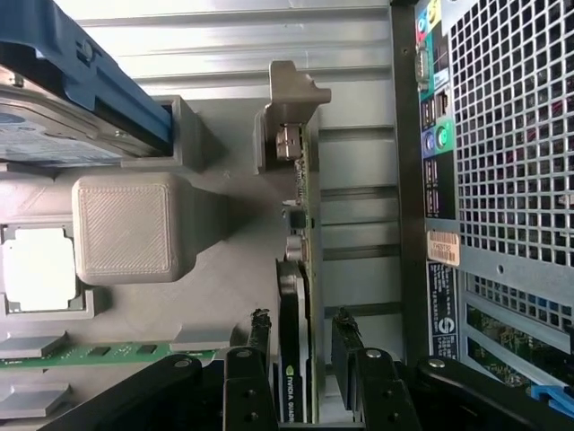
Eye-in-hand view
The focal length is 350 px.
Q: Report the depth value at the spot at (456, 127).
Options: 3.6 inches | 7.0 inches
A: 7.0 inches
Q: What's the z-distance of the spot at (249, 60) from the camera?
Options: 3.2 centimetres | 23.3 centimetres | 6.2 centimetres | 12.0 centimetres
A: 23.3 centimetres
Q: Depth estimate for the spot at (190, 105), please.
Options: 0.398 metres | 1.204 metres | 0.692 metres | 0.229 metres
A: 0.229 metres
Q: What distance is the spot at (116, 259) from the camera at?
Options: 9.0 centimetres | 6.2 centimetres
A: 9.0 centimetres
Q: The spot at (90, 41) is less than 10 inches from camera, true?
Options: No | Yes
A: Yes
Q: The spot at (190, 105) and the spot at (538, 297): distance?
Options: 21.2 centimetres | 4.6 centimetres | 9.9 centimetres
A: 21.2 centimetres
